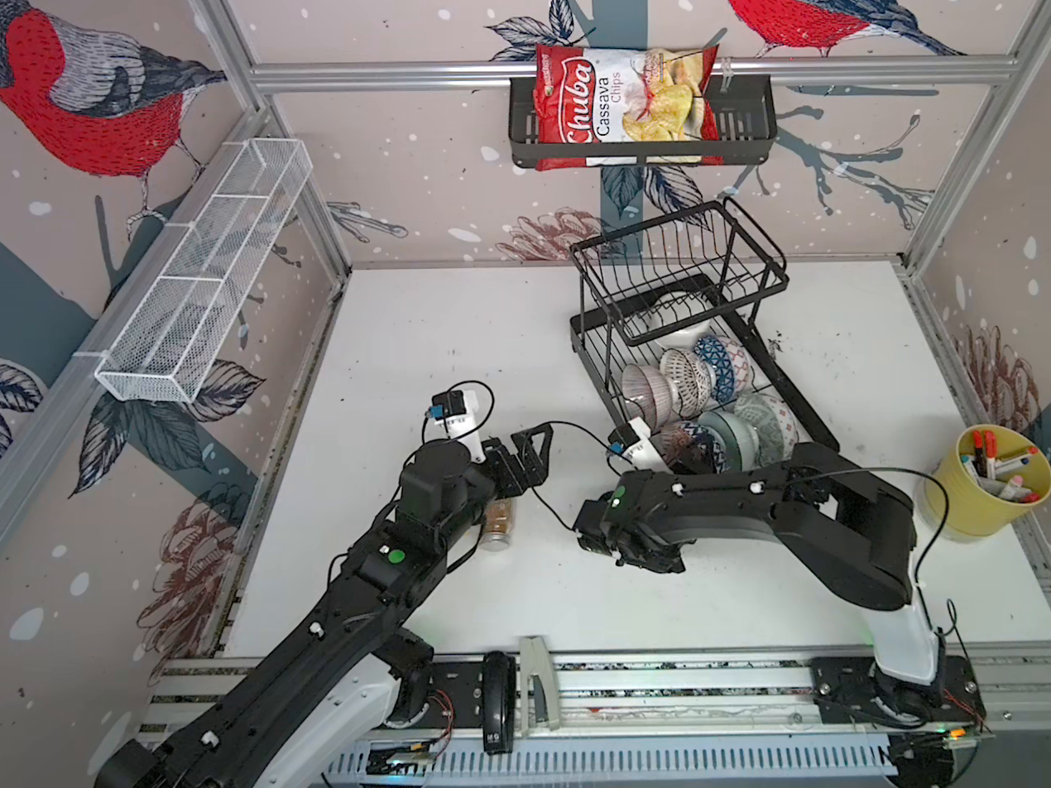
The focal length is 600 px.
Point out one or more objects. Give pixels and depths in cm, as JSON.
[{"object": "red cassava chips bag", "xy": [583, 94], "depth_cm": 88.8}]
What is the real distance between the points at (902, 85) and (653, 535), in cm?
83.7
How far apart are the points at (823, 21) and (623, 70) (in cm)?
32.0
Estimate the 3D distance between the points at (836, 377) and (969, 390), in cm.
25.9
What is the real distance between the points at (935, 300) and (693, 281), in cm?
50.3
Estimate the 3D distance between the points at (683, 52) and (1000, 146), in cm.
58.6
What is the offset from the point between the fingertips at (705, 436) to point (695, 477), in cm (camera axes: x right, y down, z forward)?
-3.0, 3.0, -9.9
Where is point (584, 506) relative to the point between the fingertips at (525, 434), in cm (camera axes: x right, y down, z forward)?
8.1, 8.1, -4.8
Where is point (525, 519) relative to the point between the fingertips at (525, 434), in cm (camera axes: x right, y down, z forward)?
-0.9, 14.2, 8.2
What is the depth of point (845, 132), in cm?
105.8
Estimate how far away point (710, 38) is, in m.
0.94
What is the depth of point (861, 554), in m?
0.49
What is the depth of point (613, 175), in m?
1.14
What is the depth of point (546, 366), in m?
1.07
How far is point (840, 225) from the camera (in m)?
1.22
